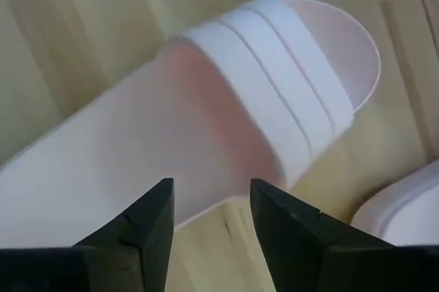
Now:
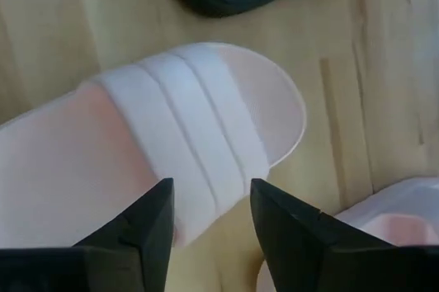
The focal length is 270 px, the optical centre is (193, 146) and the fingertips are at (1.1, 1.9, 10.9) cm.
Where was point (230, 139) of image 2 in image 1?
[314, 86]
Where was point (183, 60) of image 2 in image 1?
[257, 13]
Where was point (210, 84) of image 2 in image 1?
[287, 33]
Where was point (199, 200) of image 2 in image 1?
[294, 145]
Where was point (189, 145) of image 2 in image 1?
[278, 93]
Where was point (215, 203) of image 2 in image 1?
[309, 148]
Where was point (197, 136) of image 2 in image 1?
[284, 84]
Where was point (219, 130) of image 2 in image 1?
[302, 77]
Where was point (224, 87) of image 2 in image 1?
[300, 34]
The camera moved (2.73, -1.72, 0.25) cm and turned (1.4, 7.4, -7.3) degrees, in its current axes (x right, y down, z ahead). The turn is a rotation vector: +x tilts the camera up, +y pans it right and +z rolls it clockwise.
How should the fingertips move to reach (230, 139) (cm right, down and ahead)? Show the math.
Match in image 1: (314, 86)
Lens distortion: small
With the camera's turn undone = (314, 86) rotated by (-1.4, -7.4, 7.3) degrees = (280, 108)
Disparity in x = 280 - 230 = 50 px
Pixels from centre = 280 - 193 = 87 px
Depth = (focal length × move right - pixels from centre × move ahead) / disparity = (270 × 2.73 - 87 × 0.25) / 50 = (737.1 - 21.75) / 50 = 715.35 / 50 = 14.3 cm
Right of the camera = (x - centre x) × depth / focal length = (230 - 193) × 14.3 / 270 = 2.0 cm
Down from the camera = (y - centre y) × depth / focal length = (139 - 146) × 14.3 / 270 = -0.4 cm
From the fingertips = (right, down, depth) - fingertips = (2.0, -0.4, 14.3) - (1.1, 1.9, 10.9) = (0.9, -2.3, 3.4) cm
Between the fingers? no
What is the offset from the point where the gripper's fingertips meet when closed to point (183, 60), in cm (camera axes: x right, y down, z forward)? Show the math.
Match in image 1: (257, 13)
Lens distortion: small
With the camera's turn undone = (257, 13) rotated by (-1.4, -7.4, 7.3) degrees = (236, 31)
Disparity in x = 236 - 183 = 53 px
Pixels from centre = 236 - 193 = 43 px
Depth = (focal length × move right - pixels from centre × move ahead) / disparity = (270 × 2.73 - 43 × 0.25) / 53 = (737.1 - 10.75) / 53 = 726.35 / 53 = 13.7 cm
Right of the camera = (x - centre x) × depth / focal length = (183 - 193) × 13.7 / 270 = -0.5 cm
Down from the camera = (y - centre y) × depth / focal length = (60 - 146) × 13.7 / 270 = -4.4 cm
From the fingertips = (right, down, depth) - fingertips = (-0.5, -4.4, 13.7) - (1.1, 1.9, 10.9) = (-1.6, -6.3, 2.8) cm
Between the fingers? no
